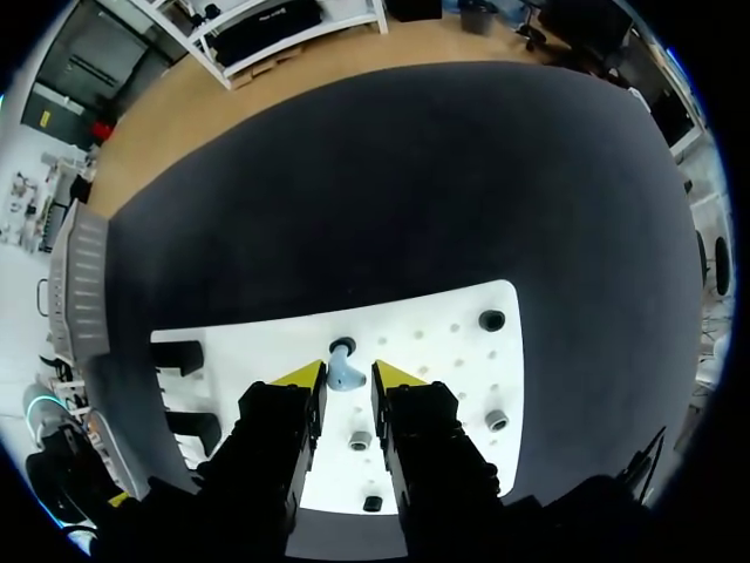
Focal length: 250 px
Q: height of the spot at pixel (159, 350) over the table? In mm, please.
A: approximately 28mm
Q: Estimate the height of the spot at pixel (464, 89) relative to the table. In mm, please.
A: approximately 0mm
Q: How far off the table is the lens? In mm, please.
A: approximately 138mm
